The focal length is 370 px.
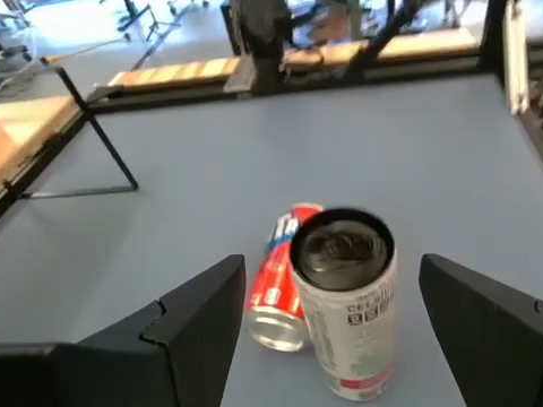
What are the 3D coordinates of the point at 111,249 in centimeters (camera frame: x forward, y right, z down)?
(43.8, -18.5, 5.3)

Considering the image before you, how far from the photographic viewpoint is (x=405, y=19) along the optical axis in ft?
1.588

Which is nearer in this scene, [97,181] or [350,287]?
[350,287]

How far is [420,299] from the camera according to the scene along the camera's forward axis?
31.4 cm

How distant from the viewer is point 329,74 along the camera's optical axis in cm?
60.3

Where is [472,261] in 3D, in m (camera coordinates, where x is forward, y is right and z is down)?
(0.330, 0.189, 0.055)

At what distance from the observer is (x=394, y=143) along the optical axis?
47.8 cm

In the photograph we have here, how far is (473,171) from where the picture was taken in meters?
0.413

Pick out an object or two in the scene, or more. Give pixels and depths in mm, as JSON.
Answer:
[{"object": "slim can", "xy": [343, 296], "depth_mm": 168}]

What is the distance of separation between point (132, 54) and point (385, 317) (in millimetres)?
3296

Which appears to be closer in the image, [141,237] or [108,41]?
[141,237]

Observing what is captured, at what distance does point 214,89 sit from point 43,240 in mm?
362

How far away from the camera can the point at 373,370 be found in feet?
0.706

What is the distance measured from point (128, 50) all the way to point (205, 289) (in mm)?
3461

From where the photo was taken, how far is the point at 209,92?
2.178 ft

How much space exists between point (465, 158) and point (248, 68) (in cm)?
40.3

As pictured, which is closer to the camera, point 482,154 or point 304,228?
point 304,228

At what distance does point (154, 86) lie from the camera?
0.721 metres
